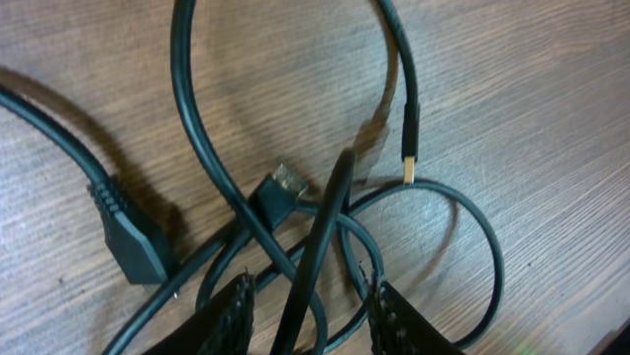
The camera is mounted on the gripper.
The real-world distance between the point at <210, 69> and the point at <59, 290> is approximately 4.0 inches.
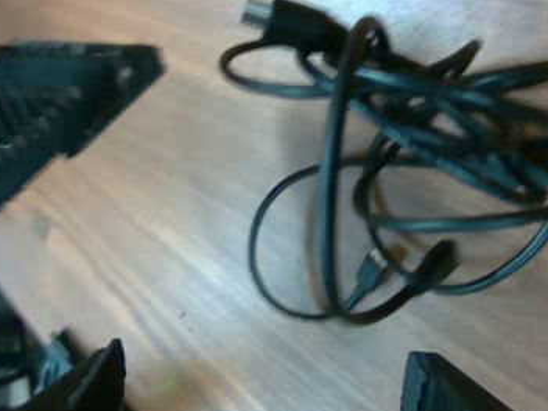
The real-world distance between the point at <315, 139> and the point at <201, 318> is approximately 7.8 inches.
